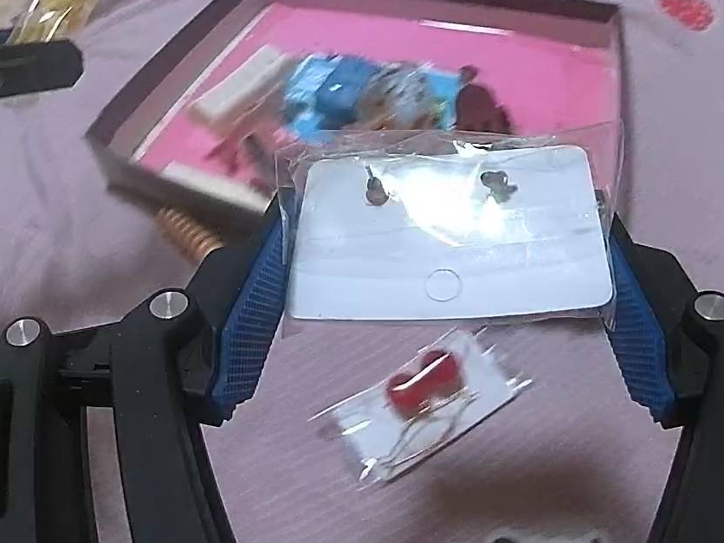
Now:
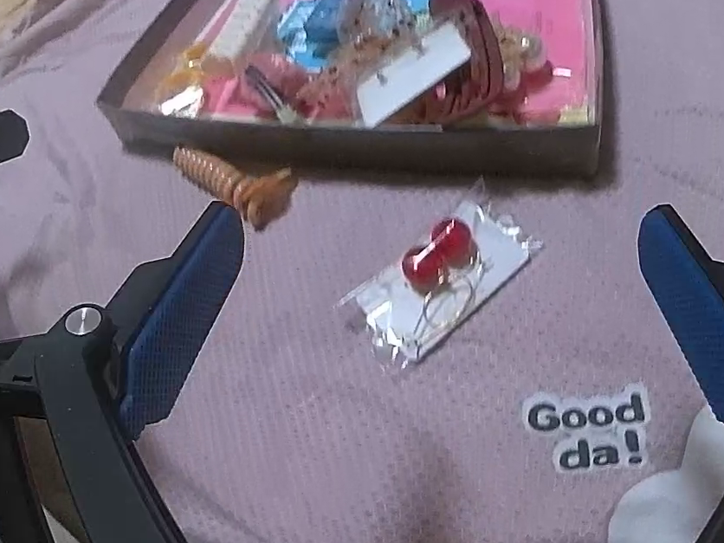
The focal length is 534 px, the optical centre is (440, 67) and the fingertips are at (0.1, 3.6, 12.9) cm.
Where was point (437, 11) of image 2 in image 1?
[462, 111]
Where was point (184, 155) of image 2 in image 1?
[170, 218]
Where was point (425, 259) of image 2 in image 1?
[410, 388]
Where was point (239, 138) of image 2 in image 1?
[229, 215]
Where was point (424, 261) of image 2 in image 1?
[409, 390]
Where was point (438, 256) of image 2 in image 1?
[423, 386]
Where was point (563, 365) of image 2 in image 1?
[531, 504]
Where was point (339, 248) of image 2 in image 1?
[325, 358]
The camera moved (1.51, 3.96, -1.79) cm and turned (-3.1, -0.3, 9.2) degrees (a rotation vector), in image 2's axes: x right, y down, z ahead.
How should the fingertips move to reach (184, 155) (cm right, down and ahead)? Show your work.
Match in image 1: (170, 218)
Lens distortion: too large to triangulate
Depth: about 28.1 cm
Right of the camera: about -14.8 cm
Down from the camera: about 5.1 cm
Offset = (right, down, depth) - fingertips = (-14.8, 5.1, 28.1) - (0.1, 3.6, 12.9) = (-14.9, 1.5, 15.2) cm
Would the fingertips close on that exact spot? no
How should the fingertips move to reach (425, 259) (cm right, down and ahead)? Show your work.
Match in image 1: (410, 388)
Lens distortion: too large to triangulate
Depth: about 21.4 cm
Right of the camera: about -0.6 cm
Down from the camera: about 8.1 cm
Offset = (right, down, depth) - fingertips = (-0.6, 8.1, 21.4) - (0.1, 3.6, 12.9) = (-0.7, 4.5, 8.5) cm
Would the fingertips close on that exact spot? no
